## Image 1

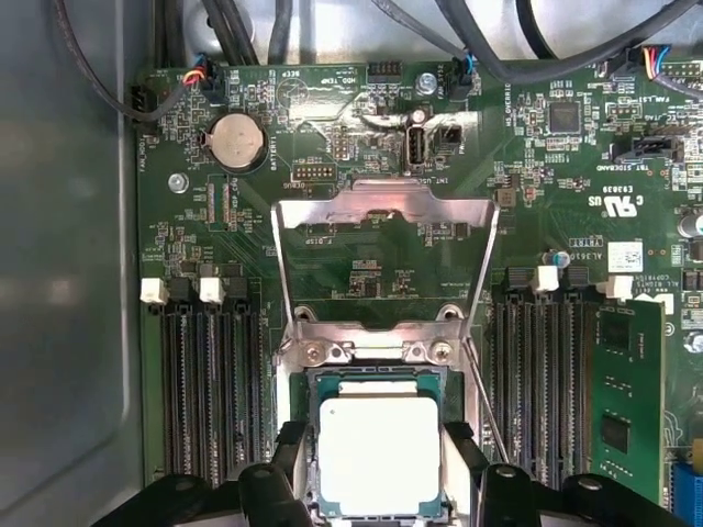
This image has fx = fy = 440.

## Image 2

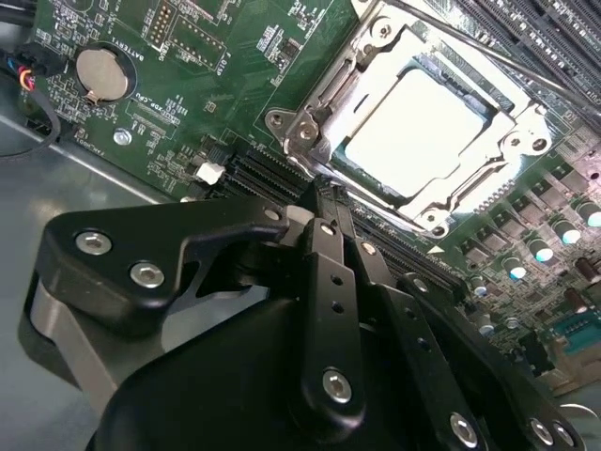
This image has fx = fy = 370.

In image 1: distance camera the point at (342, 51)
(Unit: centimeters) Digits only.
17.8
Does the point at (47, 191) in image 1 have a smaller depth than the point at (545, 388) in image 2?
yes
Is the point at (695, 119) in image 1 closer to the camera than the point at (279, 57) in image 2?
no
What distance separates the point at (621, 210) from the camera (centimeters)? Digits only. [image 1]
16.3
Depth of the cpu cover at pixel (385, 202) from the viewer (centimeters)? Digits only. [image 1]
16.3
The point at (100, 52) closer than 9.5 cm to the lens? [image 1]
no
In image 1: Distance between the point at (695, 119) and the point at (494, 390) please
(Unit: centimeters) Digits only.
12.7
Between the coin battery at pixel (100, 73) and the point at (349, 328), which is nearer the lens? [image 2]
point at (349, 328)
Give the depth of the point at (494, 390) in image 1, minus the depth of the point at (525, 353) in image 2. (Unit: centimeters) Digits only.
-5.4
